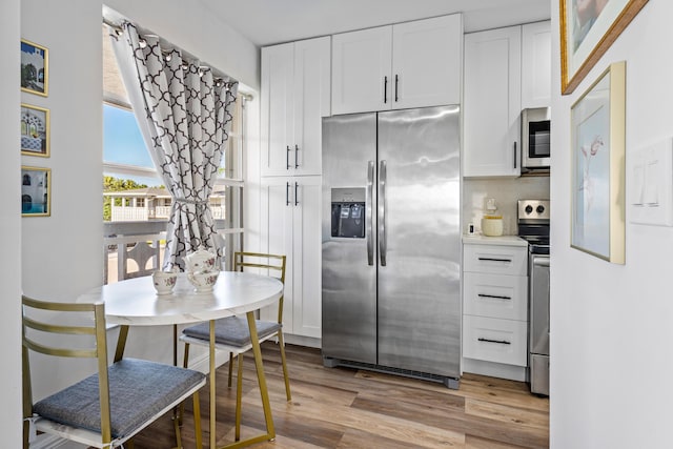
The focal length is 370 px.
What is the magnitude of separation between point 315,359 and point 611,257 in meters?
2.64

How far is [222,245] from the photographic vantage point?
305 cm

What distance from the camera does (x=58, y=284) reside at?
1744 millimetres

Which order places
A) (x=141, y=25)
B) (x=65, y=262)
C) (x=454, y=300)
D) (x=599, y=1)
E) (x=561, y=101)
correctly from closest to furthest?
(x=599, y=1), (x=561, y=101), (x=65, y=262), (x=141, y=25), (x=454, y=300)

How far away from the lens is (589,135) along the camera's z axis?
0.84 meters

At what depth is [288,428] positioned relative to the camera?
204 centimetres

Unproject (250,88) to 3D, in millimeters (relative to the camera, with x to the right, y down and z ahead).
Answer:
(-741, -1173, 3203)

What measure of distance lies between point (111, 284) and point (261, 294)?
820 mm

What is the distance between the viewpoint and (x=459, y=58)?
2.62 m

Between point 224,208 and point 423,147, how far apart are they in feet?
5.64

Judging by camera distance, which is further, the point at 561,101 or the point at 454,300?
the point at 454,300

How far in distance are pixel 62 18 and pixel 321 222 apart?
6.55 feet

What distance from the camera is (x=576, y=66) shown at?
3.01 feet

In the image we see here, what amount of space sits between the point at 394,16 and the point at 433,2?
0.29 m

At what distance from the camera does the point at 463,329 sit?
107 inches

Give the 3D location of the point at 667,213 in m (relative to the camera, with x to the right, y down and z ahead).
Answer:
(0.43, -0.01, 0.48)

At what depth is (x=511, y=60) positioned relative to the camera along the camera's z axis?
9.29ft

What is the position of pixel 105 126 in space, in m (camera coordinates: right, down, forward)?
(-1.32, -0.56, 2.11)

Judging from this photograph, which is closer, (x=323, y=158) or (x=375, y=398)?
(x=375, y=398)

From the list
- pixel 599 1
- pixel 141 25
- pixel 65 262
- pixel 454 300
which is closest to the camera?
pixel 599 1

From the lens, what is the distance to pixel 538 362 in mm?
2447

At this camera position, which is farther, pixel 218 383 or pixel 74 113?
pixel 218 383

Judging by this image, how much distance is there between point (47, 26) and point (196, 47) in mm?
997
